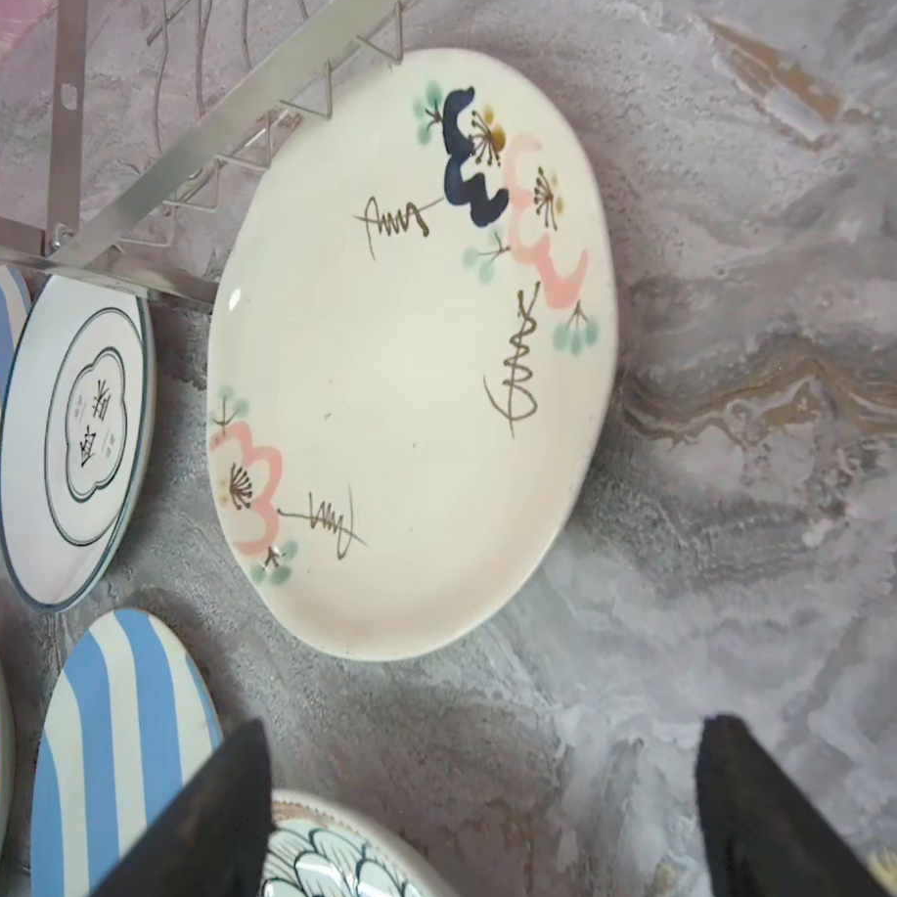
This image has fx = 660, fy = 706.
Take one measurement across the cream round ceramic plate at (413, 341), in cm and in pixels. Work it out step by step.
Physical span ≈ 19.5 cm
Opposite edges: (412, 53), (412, 655)
Span in pixels = 655 - 53 = 602 px
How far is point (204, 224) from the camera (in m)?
0.364
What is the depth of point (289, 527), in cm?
26.6
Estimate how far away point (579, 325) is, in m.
0.189
